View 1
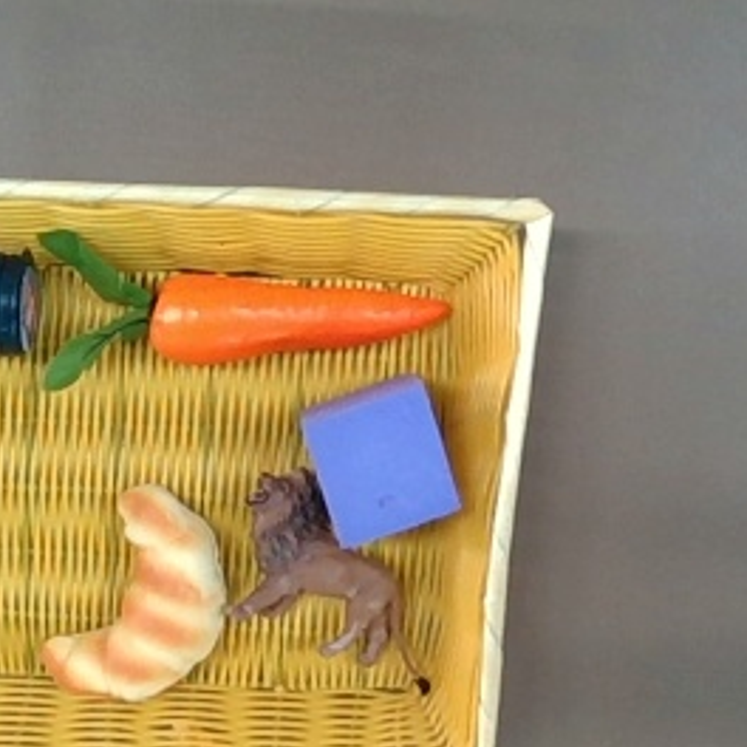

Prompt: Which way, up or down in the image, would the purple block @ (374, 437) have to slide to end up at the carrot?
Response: Up.

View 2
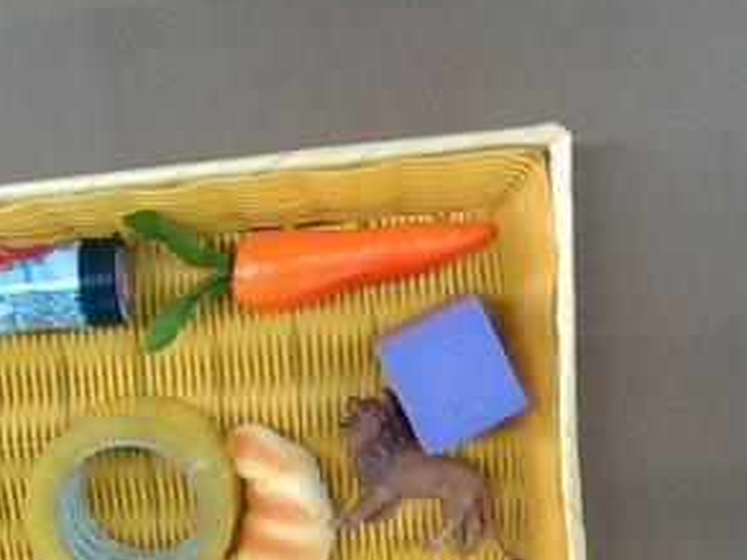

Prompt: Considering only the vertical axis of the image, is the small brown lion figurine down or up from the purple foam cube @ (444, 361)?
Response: Down.

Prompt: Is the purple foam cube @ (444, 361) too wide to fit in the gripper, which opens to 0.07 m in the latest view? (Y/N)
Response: N.

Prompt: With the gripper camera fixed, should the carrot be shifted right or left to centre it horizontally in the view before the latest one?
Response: Right.

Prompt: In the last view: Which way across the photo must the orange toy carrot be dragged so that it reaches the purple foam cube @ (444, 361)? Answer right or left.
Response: Right.

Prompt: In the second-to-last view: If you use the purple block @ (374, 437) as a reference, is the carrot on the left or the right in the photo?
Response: Left.

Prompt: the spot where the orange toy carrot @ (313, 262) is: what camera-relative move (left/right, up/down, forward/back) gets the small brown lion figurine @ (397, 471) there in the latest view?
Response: Left: 0.044 m, up: 0.113 m, back: 0.023 m.

